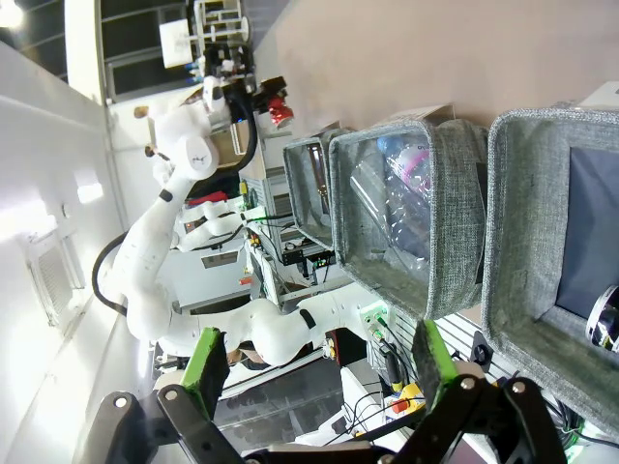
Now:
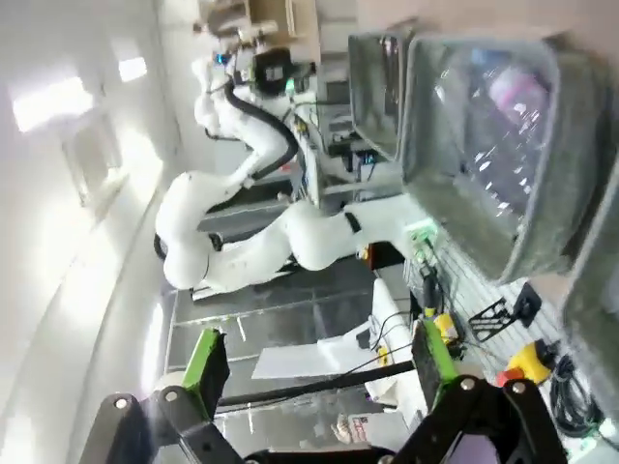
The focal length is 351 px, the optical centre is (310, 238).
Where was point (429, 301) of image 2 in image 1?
[394, 376]
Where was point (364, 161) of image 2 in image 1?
[317, 265]
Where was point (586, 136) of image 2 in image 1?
[468, 181]
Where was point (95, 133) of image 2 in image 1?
[57, 254]
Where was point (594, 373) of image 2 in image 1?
[526, 366]
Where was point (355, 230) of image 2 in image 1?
[313, 325]
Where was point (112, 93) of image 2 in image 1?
[72, 214]
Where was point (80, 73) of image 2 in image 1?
[43, 196]
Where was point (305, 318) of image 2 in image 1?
[282, 428]
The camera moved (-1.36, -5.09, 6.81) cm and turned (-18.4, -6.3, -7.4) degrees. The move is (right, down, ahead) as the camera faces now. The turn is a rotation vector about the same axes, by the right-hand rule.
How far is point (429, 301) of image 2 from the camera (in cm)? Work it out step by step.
Same point in image 1: (394, 376)
Lens distortion: too large to triangulate
Depth by eye ≈ 96.6 cm
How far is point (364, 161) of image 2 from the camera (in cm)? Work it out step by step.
Same point in image 1: (317, 265)
Lens distortion: small
Without the rotation = (317, 265) rotated by (18.4, 6.3, 7.4) degrees = (361, 154)
Parallax in y = 154 − 161 = -7 px, too small to triangulate
Depth by eye ≈ 228.9 cm
